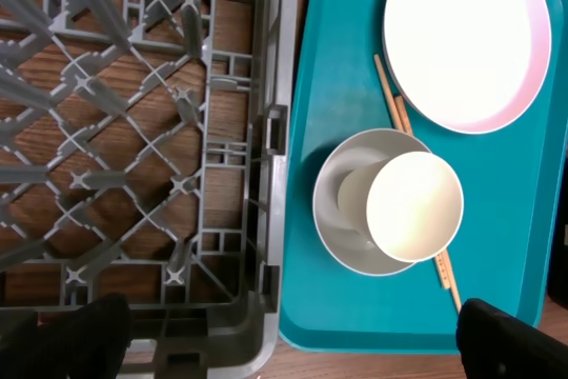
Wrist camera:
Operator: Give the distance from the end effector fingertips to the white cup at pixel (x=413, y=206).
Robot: roughly 16.9 centimeters
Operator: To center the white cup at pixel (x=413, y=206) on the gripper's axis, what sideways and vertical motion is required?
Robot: right by 8.4 centimeters; down by 4.4 centimeters
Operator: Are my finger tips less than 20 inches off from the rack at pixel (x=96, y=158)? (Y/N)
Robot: Y
